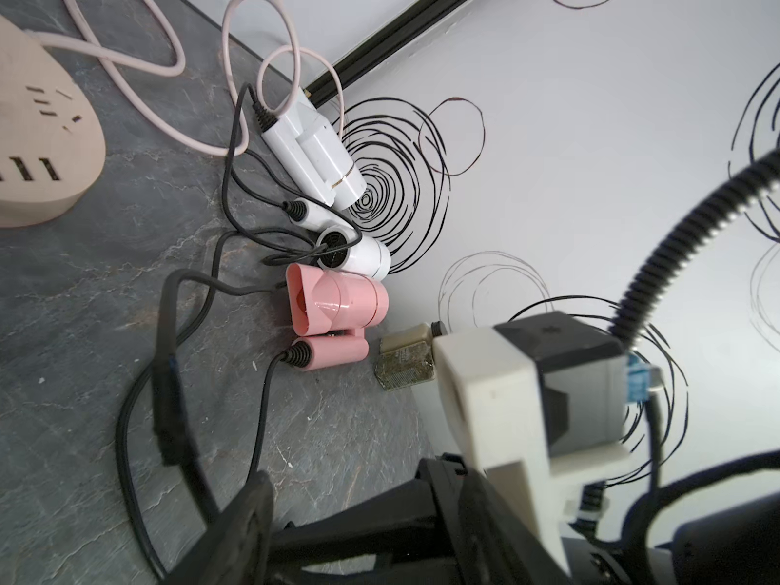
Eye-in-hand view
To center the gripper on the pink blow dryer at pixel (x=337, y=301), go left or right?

left

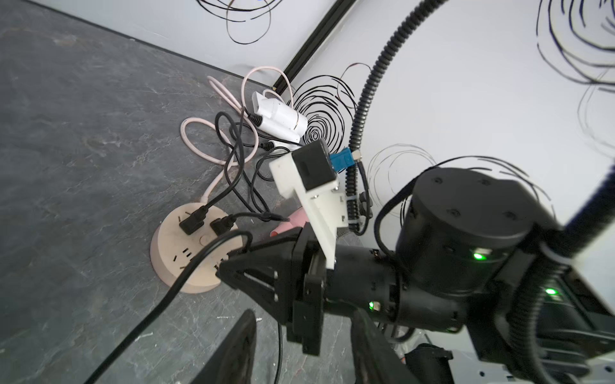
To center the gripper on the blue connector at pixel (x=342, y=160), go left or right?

right

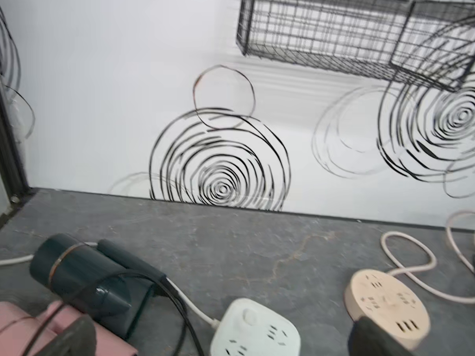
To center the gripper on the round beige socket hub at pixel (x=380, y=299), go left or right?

right

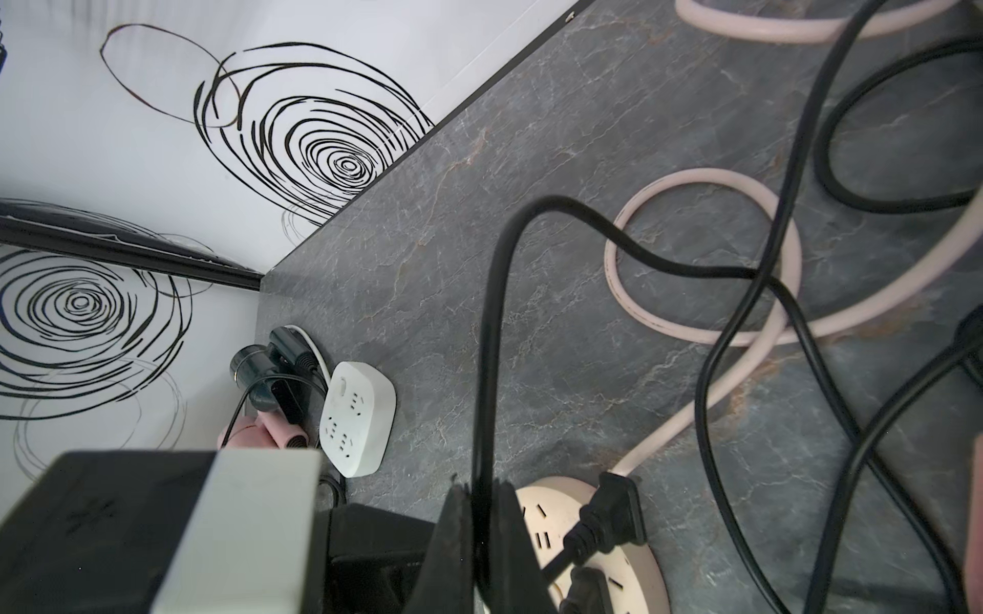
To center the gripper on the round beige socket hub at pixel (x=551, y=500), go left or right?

right

